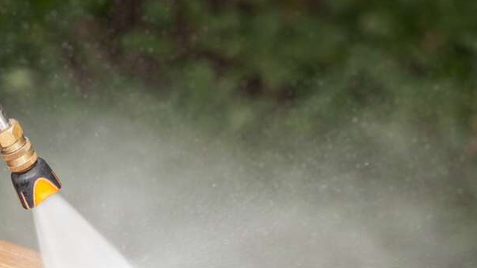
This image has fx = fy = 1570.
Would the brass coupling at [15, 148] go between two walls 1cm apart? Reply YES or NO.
NO
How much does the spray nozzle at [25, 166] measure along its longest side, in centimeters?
5.8
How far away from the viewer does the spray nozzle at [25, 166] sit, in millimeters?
1117
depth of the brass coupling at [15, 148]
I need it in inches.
44.0
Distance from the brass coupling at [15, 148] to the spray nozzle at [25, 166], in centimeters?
1.5
